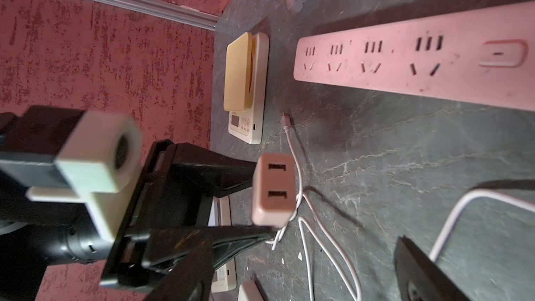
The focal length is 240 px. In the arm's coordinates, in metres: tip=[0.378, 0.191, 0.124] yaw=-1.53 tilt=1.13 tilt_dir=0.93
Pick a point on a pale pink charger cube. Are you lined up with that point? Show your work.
Pale pink charger cube: pixel (273, 188)
Spot straight below the gripper: (301, 254)
Offset right in the image ≈ -0.058 m
Offset up in the image ≈ 0.016 m
Image right, in the arm's axes = (cos(yaw), sin(yaw)) = (cos(-1.53), sin(-1.53)) = (0.041, -0.999)
Image up, in the arm's axes = (-sin(yaw), cos(yaw)) = (0.999, 0.041)
Move = offset right × image right + offset up × image up = -0.058 × (0.041, -0.999) + 0.016 × (0.999, 0.041) = (0.014, 0.059) m
Goal = tip + move = (0.378, 0.191) + (0.014, 0.059) = (0.392, 0.250) m
Length of the move = √(0.014² + 0.059²) = 0.061 m
Lined up (within 0.02 m)? 0.061 ≥ 0.02, so no
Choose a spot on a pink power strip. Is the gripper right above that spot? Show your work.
Pink power strip: pixel (442, 67)
Spot straight below the gripper: (301, 254)
Offset right in the image ≈ 0.017 m
Offset up in the image ≈ 0.083 m
Image right, in the arm's axes = (cos(yaw), sin(yaw)) = (cos(-1.53), sin(-1.53)) = (0.041, -0.999)
Image up, in the arm's axes = (-sin(yaw), cos(yaw)) = (0.999, 0.041)
Move = offset right × image right + offset up × image up = 0.017 × (0.041, -0.999) + 0.083 × (0.999, 0.041) = (0.084, -0.014) m
Goal = tip + move = (0.378, 0.191) + (0.084, -0.014) = (0.462, 0.177) m
Length of the move = √(0.084² + (-0.014)²) = 0.085 m
Lined up (within 0.02 m)? 0.085 ≥ 0.02, so no
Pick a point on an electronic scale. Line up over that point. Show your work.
Electronic scale: pixel (247, 85)
Spot straight below the gripper: (301, 254)
Offset right in the image ≈ -0.282 m
Offset up in the image ≈ 0.144 m
Image right, in the arm's axes = (cos(yaw), sin(yaw)) = (cos(-1.53), sin(-1.53)) = (0.041, -0.999)
Image up, in the arm's axes = (-sin(yaw), cos(yaw)) = (0.999, 0.041)
Move = offset right × image right + offset up × image up = -0.282 × (0.041, -0.999) + 0.144 × (0.999, 0.041) = (0.132, 0.288) m
Goal = tip + move = (0.378, 0.191) + (0.132, 0.288) = (0.510, 0.479) m
Length of the move = √(0.132² + 0.288²) = 0.317 m
Already lined up (within 0.02 m)? 0.317 ≥ 0.02, so no
